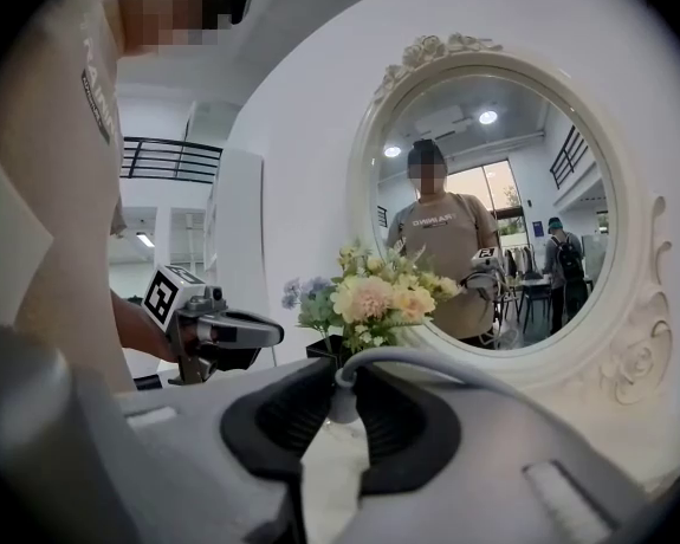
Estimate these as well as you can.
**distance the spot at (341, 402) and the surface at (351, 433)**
0.298 metres

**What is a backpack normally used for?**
It is used for carrying belongings on your back.

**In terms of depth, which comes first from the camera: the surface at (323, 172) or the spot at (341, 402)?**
the spot at (341, 402)

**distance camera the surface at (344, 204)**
0.471 metres

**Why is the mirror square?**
It isn't; the mirror is oval.

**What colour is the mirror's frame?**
The mirror's frame is cream white.

